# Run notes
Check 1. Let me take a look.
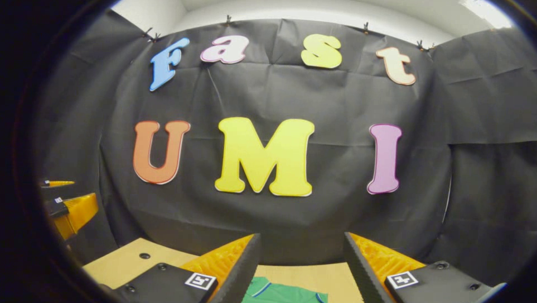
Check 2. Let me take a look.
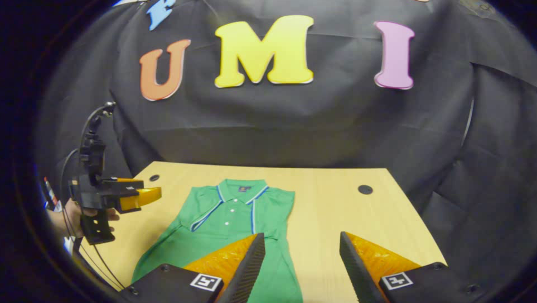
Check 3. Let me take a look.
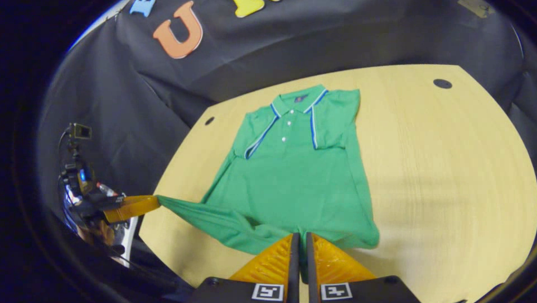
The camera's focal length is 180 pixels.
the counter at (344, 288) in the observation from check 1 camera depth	39.2 cm
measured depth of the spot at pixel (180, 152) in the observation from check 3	70.3 cm
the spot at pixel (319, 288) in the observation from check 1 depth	42.4 cm
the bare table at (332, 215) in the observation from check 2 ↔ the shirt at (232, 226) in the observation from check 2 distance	27.7 cm
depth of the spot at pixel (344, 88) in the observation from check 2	52.2 cm
